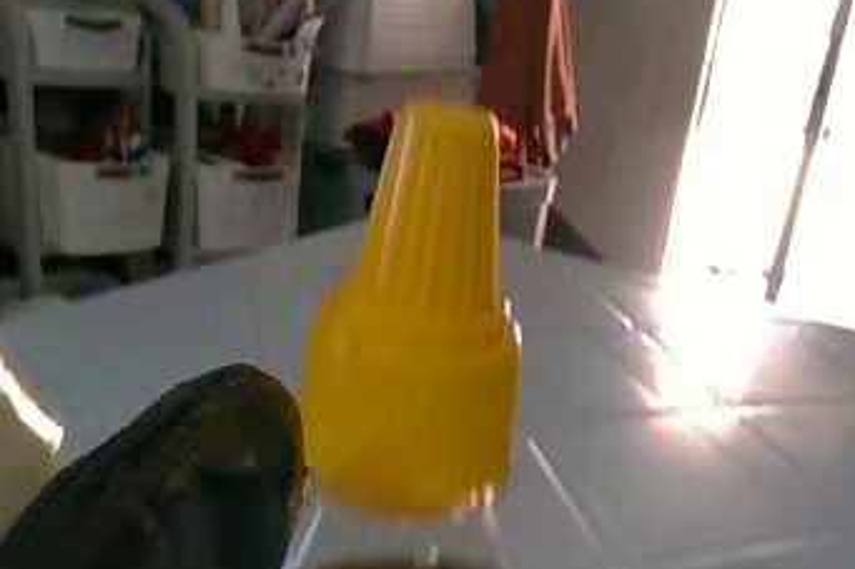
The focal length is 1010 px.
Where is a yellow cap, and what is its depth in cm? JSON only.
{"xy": [412, 337], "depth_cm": 13.3}
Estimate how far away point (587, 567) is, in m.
0.339
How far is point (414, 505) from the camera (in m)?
0.144
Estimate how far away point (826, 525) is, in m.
0.394
